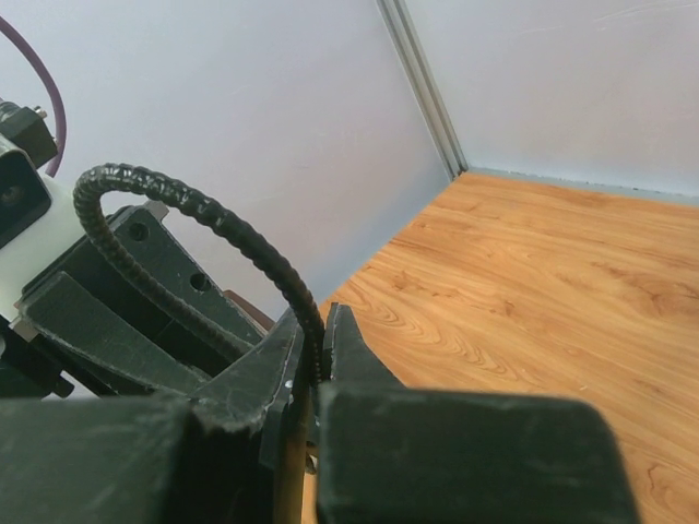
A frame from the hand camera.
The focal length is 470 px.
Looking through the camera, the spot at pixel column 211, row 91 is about 67 centimetres away.
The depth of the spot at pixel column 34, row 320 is 16 centimetres.
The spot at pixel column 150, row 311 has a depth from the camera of 19 centimetres.
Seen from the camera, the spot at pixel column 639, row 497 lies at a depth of 40 centimetres.
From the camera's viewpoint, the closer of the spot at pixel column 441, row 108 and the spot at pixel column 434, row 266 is the spot at pixel column 434, row 266.
